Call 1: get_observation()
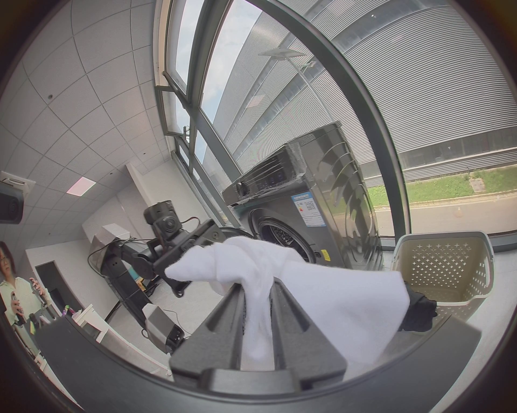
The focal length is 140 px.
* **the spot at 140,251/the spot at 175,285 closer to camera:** the spot at 175,285
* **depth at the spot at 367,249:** 44.0 centimetres
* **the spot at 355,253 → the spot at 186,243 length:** 48.6 centimetres
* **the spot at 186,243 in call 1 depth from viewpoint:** 17.0 centimetres
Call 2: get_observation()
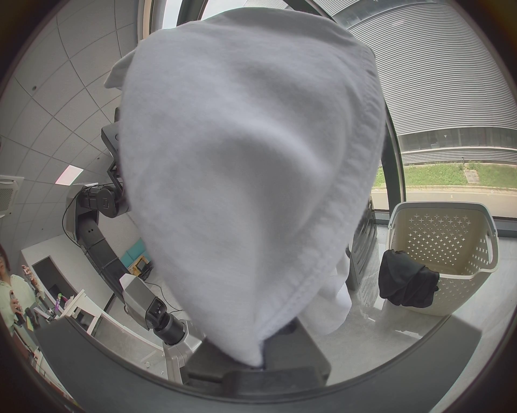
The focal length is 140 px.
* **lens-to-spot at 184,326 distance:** 34.0 centimetres
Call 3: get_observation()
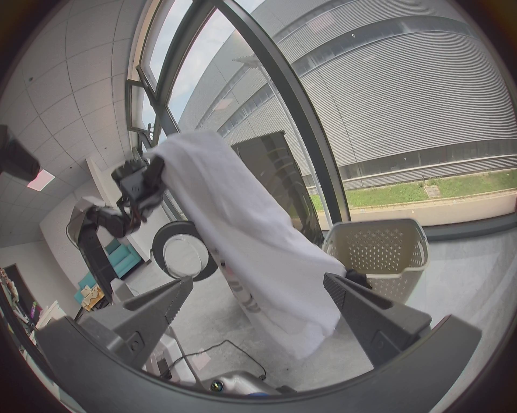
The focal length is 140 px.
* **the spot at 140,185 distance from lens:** 16.4 centimetres
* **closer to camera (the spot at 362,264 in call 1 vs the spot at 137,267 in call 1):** the spot at 137,267 in call 1
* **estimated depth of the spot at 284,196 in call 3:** 51.4 centimetres
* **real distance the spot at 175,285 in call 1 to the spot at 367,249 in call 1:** 59.9 centimetres
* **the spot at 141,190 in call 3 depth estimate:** 16.4 centimetres
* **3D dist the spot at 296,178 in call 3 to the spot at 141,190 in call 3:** 53.2 centimetres
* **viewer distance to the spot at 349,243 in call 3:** 45.6 centimetres
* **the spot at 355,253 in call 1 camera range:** 39.4 centimetres
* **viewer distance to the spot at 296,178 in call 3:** 57.3 centimetres
